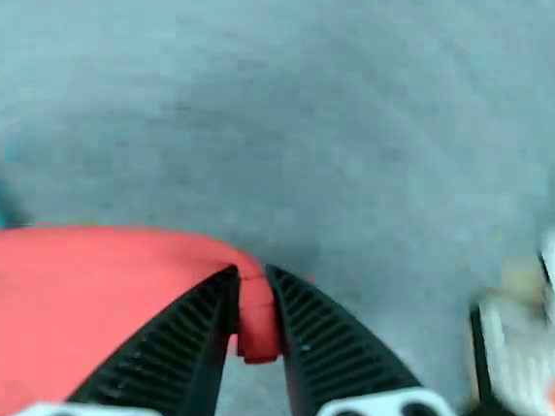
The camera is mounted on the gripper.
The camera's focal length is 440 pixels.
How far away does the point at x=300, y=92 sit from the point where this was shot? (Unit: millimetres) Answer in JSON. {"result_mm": 277}
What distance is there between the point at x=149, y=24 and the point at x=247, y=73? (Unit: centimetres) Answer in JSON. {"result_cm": 7.1}
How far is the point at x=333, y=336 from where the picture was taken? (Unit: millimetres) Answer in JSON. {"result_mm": 98}
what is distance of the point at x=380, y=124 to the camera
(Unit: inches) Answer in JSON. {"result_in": 10.8}
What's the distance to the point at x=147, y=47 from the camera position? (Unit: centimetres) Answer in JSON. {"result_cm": 28.1}
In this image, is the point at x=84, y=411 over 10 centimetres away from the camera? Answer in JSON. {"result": false}
